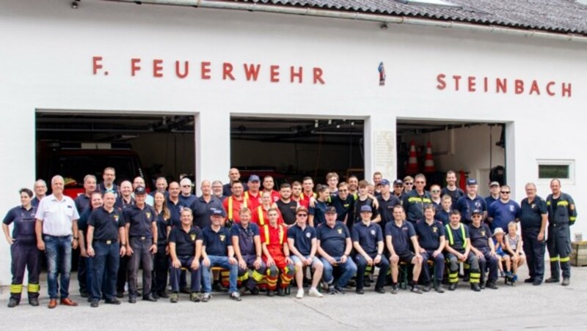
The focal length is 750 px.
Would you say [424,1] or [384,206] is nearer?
[384,206]

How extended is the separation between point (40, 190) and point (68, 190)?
314 centimetres

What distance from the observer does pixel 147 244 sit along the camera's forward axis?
1076cm

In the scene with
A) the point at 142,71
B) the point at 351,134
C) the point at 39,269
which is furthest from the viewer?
the point at 351,134

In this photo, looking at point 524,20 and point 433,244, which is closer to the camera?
point 433,244

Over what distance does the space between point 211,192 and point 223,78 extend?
2.12 m

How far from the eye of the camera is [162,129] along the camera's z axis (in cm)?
1658

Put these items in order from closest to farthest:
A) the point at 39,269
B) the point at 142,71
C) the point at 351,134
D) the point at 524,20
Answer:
the point at 39,269 → the point at 142,71 → the point at 524,20 → the point at 351,134

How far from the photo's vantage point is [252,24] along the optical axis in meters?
13.1

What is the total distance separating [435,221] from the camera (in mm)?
12242

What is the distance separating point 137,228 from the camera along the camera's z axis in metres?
10.7

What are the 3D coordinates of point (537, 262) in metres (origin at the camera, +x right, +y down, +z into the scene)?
(4.18, 1.66, 12.76)

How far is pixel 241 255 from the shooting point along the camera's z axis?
11344mm

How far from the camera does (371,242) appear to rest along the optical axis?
39.0 feet

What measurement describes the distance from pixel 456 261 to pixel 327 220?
7.46ft

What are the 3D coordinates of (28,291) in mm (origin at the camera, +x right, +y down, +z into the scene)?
(-3686, 1764, 10383)

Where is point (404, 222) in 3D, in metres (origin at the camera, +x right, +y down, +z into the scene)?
(1.81, 0.93, 12.16)

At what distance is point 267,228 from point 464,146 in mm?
8165

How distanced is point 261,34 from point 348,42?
1.75 m

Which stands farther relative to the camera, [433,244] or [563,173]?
[563,173]

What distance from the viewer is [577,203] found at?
1595cm

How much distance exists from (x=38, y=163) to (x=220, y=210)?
529 cm

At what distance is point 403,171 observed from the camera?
19.7 meters
